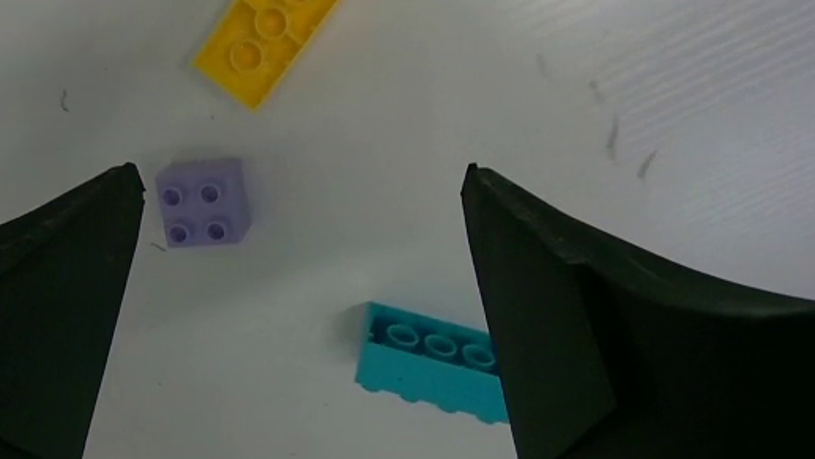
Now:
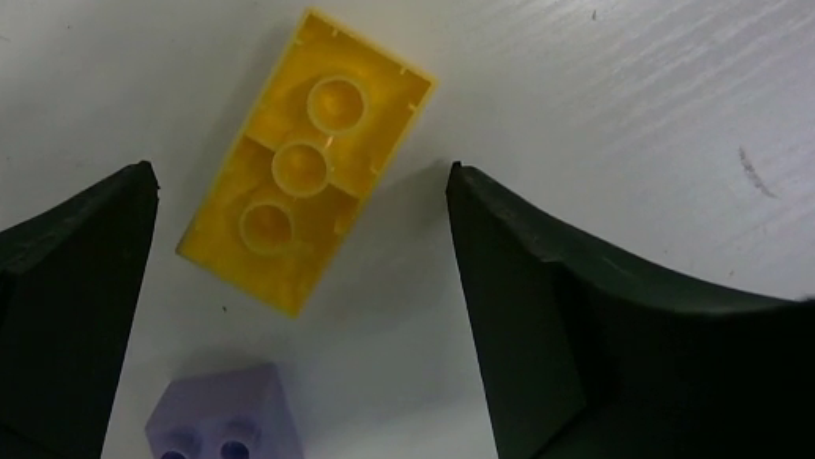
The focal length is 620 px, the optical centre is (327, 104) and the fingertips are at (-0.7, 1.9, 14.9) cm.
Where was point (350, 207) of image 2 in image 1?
[296, 49]
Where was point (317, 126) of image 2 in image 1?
out of view
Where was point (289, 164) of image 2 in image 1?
[264, 20]
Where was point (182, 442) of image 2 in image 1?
[177, 186]
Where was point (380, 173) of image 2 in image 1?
[316, 30]
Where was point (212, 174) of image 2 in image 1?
[217, 22]
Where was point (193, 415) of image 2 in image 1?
[185, 173]
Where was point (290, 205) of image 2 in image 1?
[262, 44]
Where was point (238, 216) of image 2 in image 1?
[230, 48]
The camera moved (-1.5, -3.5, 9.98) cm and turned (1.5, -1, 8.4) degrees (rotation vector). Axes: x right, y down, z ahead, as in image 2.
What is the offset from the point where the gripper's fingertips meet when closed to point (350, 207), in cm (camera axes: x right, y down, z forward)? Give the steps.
In image 1: (296, 49)
Lens distortion: small
With the camera's turn undone = (296, 49) rotated by (-1.5, 1, -8.4) degrees = (300, 70)
Shift in y = 70 − 207 = -137 px
Pixels from centre = 70 − 104 = -34 px
Depth = (focal length × move down − pixels from centre × move ahead) ÷ shift = (620 × (-3.5) − (-34) × 9.98) ÷ (-137) = (-2170 − (-339.32)) ÷ (-137) = -1830.68 ÷ (-137) = 13.4 cm
Right of the camera = (x − centre x) × depth ÷ focal length = (350 − 327) × 13.4 ÷ 620 = 0.5 cm
Down from the camera = (y − centre y) × depth ÷ focal length = (207 − 104) × 13.4 ÷ 620 = 2.2 cm
From the fingertips = (right, down, depth) − fingertips = (0.5, 2.2, 13.4) − (-0.7, 1.9, 14.9) = (1.2, 0.3, -1.5) cm
Between the fingers? yes
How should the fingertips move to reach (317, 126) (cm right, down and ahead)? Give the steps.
In image 1: out of view, so can't triangulate
Estimated depth ≈ 13.1 cm
Right of the camera = (x − centre x) × depth ÷ focal length = (317 − 327) × 13.1 ÷ 620 = -0.2 cm
Down from the camera = (y − centre y) × depth ÷ focal length = (126 − 104) × 13.1 ÷ 620 = 0.5 cm
From the fingertips = (right, down, depth) − fingertips = (-0.2, 0.5, 13.1) − (-0.7, 1.9, 14.9) = (0.5, -1.4, -1.8) cm
Between the fingers? no
